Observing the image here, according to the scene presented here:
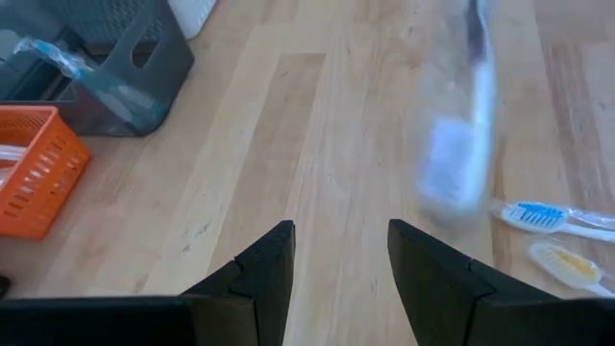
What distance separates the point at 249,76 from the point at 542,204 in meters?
0.270

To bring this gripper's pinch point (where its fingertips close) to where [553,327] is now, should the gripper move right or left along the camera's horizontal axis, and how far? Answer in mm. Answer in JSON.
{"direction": "right", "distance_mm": 23}

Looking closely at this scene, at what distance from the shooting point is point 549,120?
8.98 inches

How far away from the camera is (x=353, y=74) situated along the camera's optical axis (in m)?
0.291

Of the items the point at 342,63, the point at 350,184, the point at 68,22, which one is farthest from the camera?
the point at 68,22

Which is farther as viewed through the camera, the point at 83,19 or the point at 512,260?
the point at 83,19

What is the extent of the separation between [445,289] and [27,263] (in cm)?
33.4

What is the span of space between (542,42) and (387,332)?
0.885ft

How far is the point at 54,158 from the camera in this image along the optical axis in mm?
266

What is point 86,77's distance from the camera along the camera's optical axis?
235 millimetres

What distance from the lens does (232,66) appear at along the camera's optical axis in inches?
13.06

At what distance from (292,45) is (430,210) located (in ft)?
0.731

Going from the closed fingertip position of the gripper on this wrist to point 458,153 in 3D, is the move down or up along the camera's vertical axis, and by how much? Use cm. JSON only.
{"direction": "up", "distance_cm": 3.6}

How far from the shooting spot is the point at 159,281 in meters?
0.229

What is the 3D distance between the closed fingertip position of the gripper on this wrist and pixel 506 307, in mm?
63

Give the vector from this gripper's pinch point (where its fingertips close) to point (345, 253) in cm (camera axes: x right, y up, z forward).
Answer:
(1.4, -3.3, 10.2)

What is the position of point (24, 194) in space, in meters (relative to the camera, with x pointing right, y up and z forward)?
(-0.227, -0.015, 0.245)

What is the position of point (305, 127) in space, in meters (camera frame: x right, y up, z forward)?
(-0.004, 0.043, 0.272)

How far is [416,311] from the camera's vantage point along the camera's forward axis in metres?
0.083

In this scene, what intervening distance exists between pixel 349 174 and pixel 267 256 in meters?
0.169

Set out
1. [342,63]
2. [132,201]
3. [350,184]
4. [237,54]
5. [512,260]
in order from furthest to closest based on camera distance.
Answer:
[237,54]
[342,63]
[132,201]
[350,184]
[512,260]

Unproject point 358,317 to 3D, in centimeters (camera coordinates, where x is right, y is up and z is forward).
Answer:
(3.0, -8.7, 19.1)

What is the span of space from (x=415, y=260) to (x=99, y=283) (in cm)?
25.3

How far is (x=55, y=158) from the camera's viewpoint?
267mm

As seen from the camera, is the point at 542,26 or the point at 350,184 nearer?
the point at 350,184

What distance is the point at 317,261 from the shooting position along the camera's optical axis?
21.3cm

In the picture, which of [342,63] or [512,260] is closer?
[512,260]
